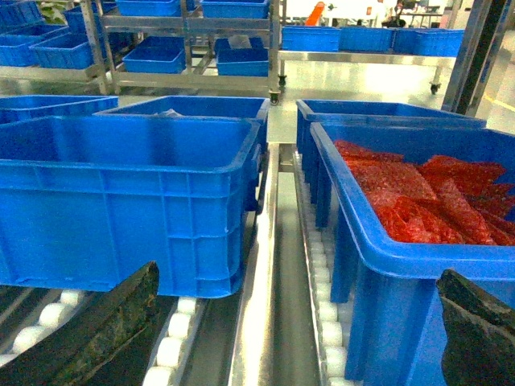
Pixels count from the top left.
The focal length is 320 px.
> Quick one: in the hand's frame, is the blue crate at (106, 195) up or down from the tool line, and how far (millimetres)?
93mm down
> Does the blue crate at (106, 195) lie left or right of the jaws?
left
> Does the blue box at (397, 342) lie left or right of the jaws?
right
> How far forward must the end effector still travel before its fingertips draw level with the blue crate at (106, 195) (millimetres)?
about 212mm
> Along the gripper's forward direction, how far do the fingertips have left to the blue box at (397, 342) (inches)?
about 2.9in
